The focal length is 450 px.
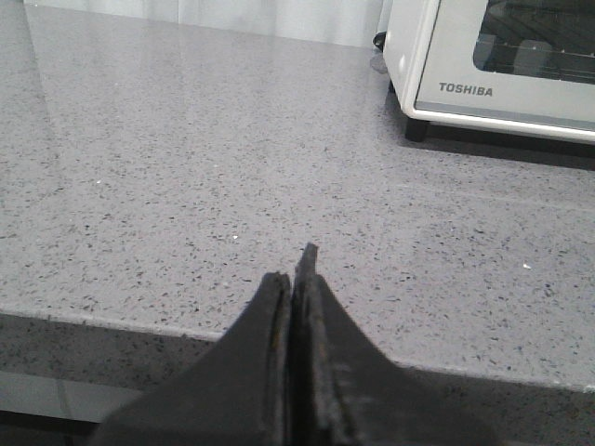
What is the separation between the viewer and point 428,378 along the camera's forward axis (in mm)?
182

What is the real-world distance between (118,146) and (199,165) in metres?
0.06

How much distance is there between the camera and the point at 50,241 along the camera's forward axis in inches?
8.92

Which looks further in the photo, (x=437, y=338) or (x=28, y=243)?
(x=28, y=243)

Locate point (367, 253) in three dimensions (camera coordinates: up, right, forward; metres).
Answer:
(-0.027, 0.037, 0.244)

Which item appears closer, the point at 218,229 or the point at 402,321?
the point at 402,321

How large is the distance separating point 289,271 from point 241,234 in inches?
1.54

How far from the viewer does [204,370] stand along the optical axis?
2.80 inches

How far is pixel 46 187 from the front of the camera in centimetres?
26.9

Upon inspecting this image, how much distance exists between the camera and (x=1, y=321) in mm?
185

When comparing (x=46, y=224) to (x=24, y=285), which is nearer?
(x=24, y=285)

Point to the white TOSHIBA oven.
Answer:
(493, 74)

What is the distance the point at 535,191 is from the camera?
328 mm

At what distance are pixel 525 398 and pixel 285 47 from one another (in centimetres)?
58.3

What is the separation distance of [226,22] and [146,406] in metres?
0.74

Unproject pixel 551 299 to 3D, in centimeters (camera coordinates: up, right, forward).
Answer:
(-4.8, 12.5, 22.7)

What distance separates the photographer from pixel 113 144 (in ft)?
1.07

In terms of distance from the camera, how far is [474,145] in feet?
1.30
